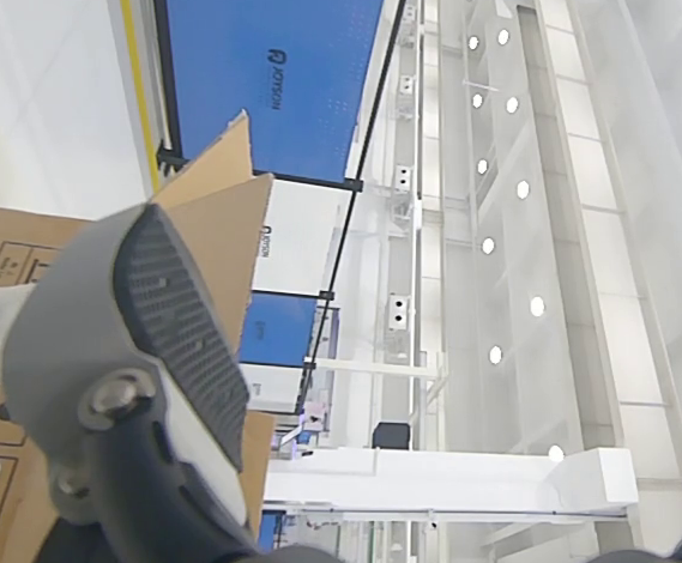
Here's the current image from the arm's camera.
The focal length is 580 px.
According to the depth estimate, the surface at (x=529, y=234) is 6.81 m from the camera.
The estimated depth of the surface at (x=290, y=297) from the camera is 4.42 m.
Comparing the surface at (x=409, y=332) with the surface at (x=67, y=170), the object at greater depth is the surface at (x=409, y=332).
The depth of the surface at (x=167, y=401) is 0.09 m.
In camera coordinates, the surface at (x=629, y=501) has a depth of 4.97 m.
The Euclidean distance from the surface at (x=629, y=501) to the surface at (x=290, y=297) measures 3.54 m.
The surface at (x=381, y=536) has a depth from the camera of 7.44 m.
